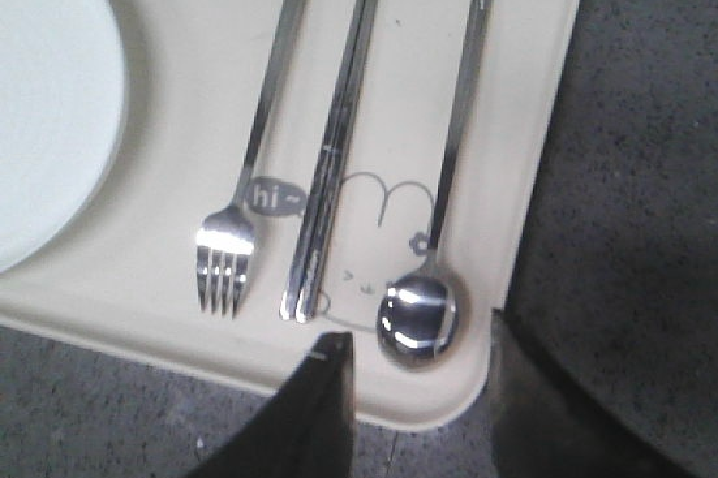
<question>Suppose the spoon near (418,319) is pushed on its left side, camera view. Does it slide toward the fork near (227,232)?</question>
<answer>no</answer>
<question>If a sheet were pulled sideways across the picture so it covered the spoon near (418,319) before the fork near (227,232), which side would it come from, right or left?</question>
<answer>right</answer>
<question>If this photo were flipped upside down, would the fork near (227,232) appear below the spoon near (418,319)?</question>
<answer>yes</answer>
